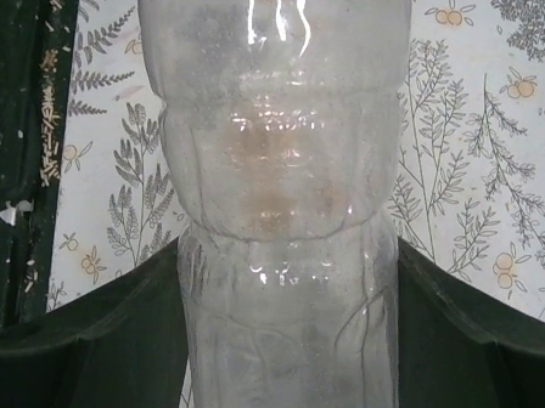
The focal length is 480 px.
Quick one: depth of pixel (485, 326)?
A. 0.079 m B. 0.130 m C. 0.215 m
A
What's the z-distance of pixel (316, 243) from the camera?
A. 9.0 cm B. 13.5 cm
A
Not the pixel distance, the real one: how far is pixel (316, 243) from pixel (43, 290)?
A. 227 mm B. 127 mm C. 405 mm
A
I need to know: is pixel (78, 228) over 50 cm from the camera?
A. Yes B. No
B
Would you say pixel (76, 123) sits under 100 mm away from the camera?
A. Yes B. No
B
